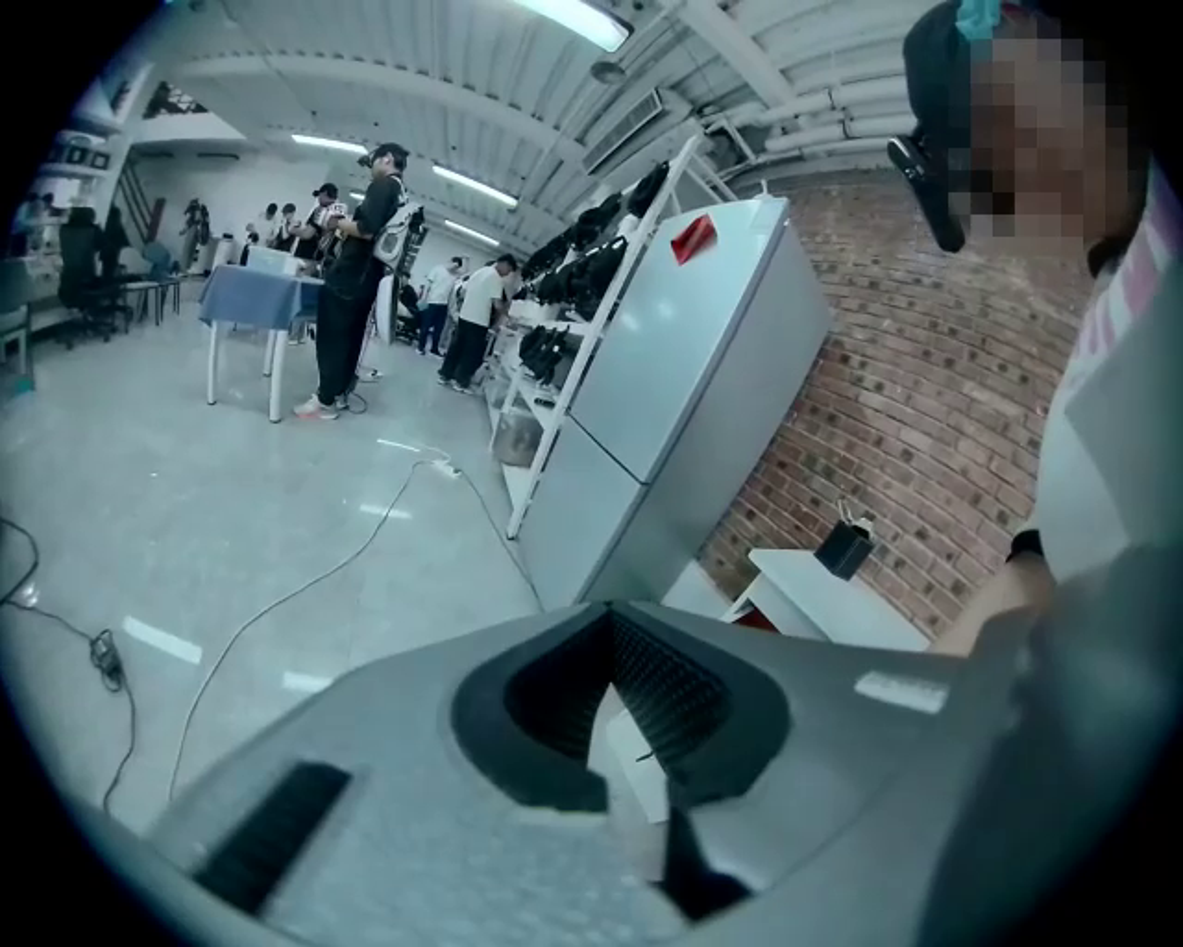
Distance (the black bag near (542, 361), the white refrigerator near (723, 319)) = 90.8 cm.
